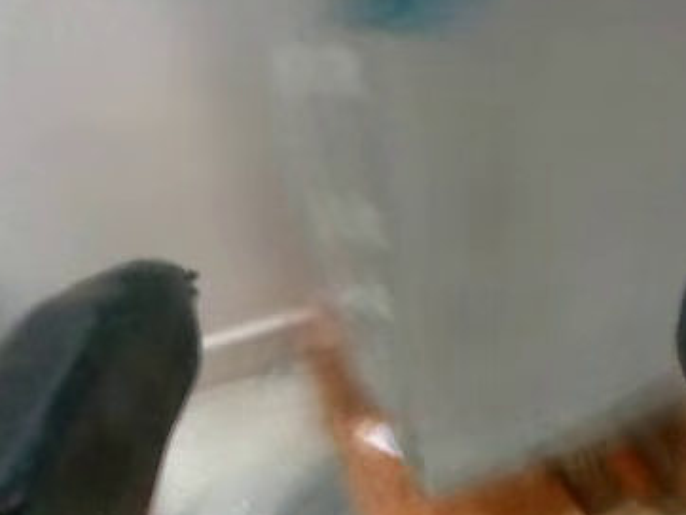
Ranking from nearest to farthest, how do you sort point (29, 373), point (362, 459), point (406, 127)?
1. point (29, 373)
2. point (406, 127)
3. point (362, 459)

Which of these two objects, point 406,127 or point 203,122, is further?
point 203,122

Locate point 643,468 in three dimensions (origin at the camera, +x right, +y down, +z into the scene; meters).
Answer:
(0.367, 0.259, 0.921)

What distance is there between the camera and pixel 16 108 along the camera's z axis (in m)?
0.900

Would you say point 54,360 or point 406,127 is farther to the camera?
point 406,127

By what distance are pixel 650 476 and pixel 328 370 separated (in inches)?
16.91

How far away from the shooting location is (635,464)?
0.930m

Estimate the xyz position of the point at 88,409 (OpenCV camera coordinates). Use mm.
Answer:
(-22, 13, 69)

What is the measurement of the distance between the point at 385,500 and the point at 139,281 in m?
0.768

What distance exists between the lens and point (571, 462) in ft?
3.179

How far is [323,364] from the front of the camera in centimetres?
105.9

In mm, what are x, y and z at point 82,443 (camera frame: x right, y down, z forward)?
(-22, 16, 68)

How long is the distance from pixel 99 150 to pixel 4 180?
0.113 meters

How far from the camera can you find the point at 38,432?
6.4 cm

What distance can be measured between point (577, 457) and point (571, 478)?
0.032m

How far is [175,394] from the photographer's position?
0.095m

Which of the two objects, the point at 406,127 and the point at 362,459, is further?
the point at 362,459

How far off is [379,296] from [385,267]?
40mm

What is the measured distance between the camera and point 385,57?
47.6cm

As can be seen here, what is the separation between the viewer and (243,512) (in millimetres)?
995

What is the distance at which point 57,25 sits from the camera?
0.872 metres

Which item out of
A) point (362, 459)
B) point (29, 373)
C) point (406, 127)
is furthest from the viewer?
point (362, 459)

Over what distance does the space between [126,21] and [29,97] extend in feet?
0.456
